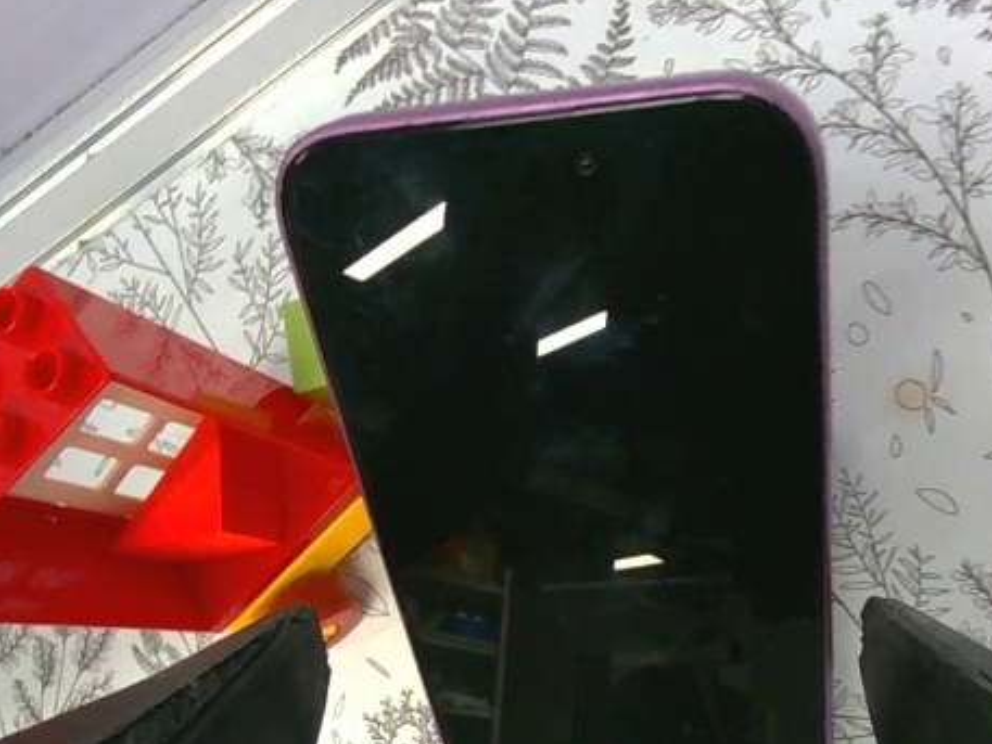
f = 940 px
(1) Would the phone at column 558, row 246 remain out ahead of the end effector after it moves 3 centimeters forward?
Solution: no
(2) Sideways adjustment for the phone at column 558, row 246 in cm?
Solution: left 0.4 centimeters
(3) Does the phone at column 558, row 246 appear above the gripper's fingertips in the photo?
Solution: yes
